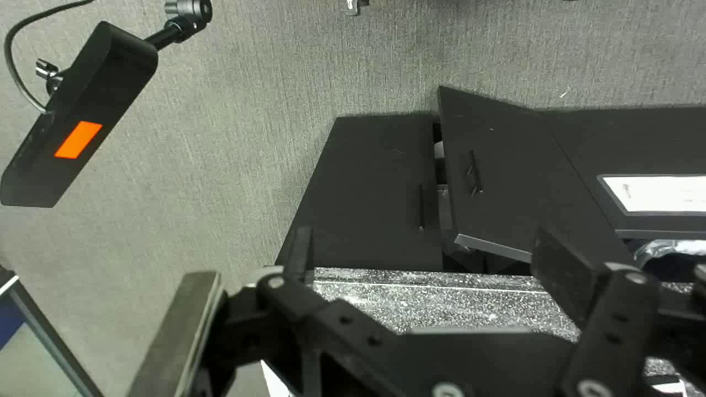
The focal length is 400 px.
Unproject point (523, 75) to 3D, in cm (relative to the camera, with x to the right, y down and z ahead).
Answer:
(52.4, -38.4, 125.0)

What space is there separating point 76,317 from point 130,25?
1.96 metres

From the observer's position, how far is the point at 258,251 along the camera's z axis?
6.380 feet

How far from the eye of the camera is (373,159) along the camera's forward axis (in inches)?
43.19

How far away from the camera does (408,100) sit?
1.37 metres

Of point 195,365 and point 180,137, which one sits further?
point 180,137

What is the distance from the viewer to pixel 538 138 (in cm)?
105.7

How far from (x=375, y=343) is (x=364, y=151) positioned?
1.08 meters

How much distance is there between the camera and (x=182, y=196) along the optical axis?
1.85 metres

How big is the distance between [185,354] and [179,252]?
2145mm

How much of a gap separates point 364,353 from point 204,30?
157.4cm

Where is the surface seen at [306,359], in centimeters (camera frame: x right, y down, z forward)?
(-1.2, 3.9, 9.8)

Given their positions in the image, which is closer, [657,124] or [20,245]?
[657,124]

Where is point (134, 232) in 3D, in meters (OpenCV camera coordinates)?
(-1.096, 0.163, 2.027)

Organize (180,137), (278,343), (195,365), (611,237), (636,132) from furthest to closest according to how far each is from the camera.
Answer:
(180,137) > (636,132) > (611,237) > (278,343) > (195,365)

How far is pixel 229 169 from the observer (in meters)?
1.72

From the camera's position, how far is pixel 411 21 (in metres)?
1.24

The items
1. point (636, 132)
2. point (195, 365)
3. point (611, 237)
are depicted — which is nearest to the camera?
point (195, 365)

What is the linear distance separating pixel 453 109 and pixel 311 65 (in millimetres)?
544

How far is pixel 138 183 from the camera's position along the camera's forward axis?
1.85 meters

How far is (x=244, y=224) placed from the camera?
1.87 meters

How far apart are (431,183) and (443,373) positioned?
0.86 meters

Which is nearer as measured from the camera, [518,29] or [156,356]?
[156,356]
